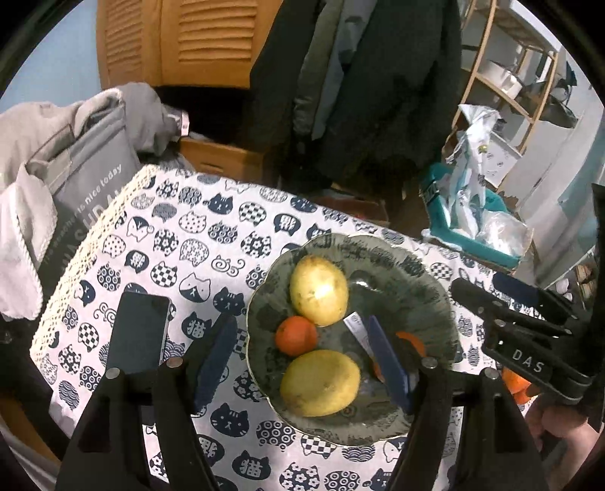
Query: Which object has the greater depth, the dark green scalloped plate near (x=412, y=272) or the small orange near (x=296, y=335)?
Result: The dark green scalloped plate is deeper.
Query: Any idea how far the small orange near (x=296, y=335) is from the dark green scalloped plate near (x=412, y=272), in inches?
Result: I get 8.1 in.
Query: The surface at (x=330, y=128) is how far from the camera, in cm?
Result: Approximately 41.0 cm.
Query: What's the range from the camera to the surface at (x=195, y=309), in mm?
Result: Depth: 255 mm.
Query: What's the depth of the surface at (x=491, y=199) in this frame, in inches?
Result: Its depth is about 22.7 in.
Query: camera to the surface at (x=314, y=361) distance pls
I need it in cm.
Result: 19.6 cm from the camera.
